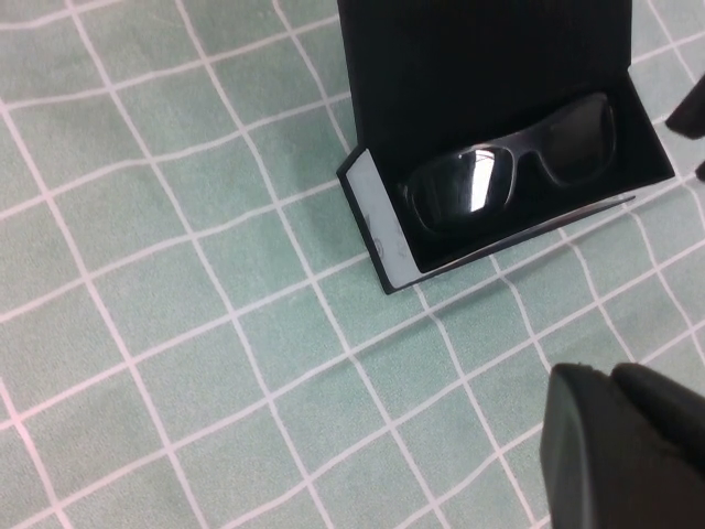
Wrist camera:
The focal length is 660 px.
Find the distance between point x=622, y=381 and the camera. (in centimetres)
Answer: Somewhere near 10.2 cm.
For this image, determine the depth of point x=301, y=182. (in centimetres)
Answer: It's about 32.5 cm away.
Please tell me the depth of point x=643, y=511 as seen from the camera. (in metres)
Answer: Point x=643, y=511 sits about 0.065 m away.
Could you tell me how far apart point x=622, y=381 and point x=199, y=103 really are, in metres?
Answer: About 0.263 m, straight-line.
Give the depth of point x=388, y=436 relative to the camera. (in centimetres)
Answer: 30.4 cm.
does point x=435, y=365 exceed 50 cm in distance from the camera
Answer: No
